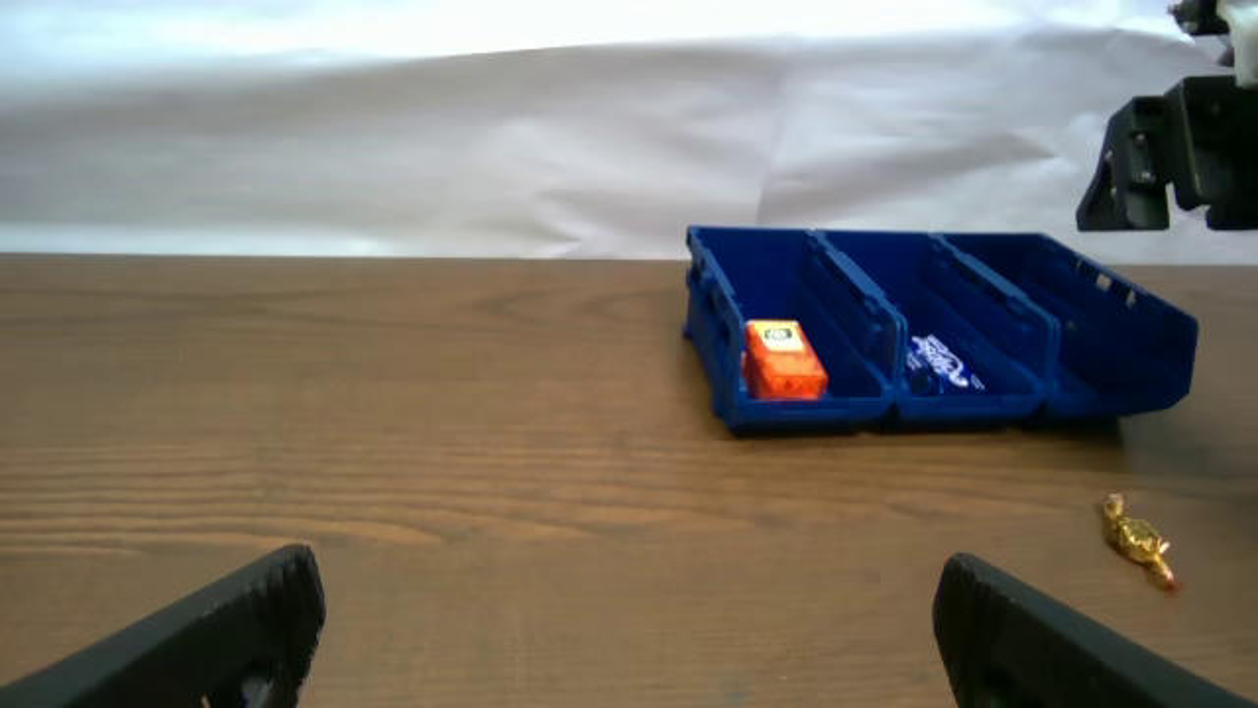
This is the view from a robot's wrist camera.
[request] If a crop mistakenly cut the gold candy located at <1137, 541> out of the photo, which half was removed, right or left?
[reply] right
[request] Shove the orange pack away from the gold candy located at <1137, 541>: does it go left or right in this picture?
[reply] left
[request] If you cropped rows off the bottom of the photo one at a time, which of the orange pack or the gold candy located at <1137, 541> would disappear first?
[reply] the gold candy
